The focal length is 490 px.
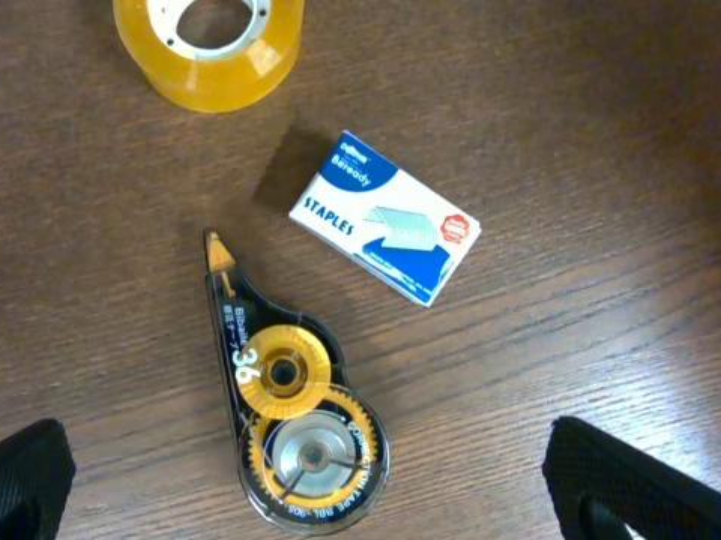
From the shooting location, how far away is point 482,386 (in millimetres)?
170

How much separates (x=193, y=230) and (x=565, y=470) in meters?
0.123

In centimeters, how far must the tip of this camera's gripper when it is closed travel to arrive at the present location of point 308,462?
5.9

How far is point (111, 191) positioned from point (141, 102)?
31 mm

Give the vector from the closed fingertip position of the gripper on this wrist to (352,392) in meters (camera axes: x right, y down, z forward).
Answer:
(0.007, 0.005, 0.060)

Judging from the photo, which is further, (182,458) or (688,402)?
(688,402)

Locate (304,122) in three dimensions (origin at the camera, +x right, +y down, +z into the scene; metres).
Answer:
(-0.019, -0.049, 0.162)

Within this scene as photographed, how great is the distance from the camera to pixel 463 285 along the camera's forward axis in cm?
16.9

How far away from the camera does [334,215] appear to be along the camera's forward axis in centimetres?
14.7

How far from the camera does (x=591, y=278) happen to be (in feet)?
0.575

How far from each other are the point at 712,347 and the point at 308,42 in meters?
0.176

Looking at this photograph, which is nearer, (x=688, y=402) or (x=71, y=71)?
(x=71, y=71)

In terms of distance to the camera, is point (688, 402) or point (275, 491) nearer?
point (275, 491)

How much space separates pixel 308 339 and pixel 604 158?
12.0 centimetres

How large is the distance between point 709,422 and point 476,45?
0.154 m

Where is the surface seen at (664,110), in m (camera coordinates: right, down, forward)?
(0.106, -0.056, 0.180)

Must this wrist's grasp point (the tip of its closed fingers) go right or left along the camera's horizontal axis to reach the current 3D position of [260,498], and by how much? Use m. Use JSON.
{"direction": "left", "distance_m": 0.021}

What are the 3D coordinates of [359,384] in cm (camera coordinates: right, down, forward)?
(-0.1, 3.8, 16.3)

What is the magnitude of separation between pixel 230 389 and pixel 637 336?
140mm

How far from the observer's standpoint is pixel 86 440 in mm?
150

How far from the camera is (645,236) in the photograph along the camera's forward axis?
7.03 inches

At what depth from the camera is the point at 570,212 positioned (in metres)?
0.175

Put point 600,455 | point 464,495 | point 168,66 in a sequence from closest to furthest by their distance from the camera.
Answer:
point 600,455, point 168,66, point 464,495

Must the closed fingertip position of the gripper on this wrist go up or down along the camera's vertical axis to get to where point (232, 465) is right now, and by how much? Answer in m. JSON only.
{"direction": "down", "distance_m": 0.031}

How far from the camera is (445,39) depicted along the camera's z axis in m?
0.169

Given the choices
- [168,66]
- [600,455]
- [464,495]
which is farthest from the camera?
[464,495]

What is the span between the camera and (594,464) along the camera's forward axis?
0.278 feet
